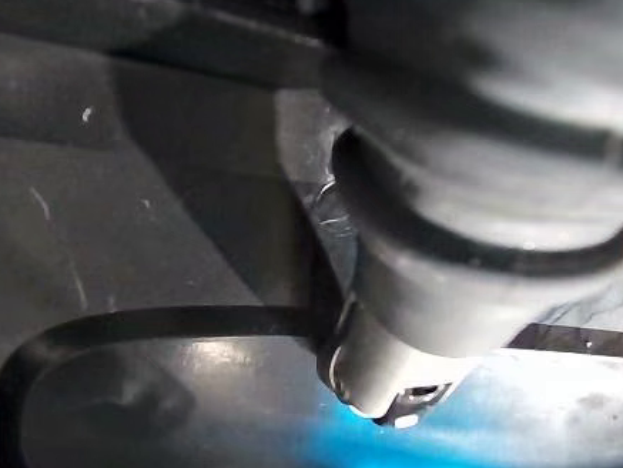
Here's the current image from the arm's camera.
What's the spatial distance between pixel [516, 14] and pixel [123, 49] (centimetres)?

7.7 cm

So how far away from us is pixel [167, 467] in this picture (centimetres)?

12.4 cm

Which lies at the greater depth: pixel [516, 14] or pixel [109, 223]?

pixel [109, 223]

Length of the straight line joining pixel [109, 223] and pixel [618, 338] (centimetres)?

15.5 cm

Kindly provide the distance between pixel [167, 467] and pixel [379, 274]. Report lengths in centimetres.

10.0 cm

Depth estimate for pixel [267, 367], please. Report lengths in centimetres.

11.9 cm

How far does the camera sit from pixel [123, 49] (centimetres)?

9.3 cm

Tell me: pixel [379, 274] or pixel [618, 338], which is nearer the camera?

pixel [379, 274]

